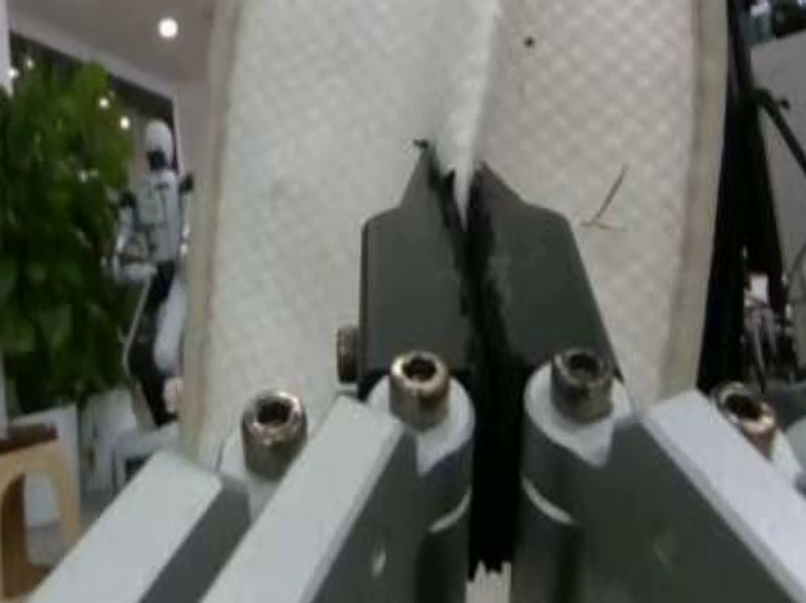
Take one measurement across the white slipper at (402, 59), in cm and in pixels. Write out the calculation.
Real span ≈ 12.7 cm
Opposite edges: (210, 52), (724, 71)
Span in pixels = √((724 - 210)² + (71 - 52)²) = 514 px
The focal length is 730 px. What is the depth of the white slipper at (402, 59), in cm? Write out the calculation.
Distance from the camera = focal length × real span / span in pixels = 730 × 12.7 / 514 = 18.0 cm
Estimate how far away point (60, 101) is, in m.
3.33
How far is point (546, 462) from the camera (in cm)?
9.2
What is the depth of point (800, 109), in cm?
222.9
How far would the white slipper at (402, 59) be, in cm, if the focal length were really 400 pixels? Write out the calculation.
Distance from the camera = focal length × real span / span in pixels = 400 × 12.7 / 514 = 9.9 cm
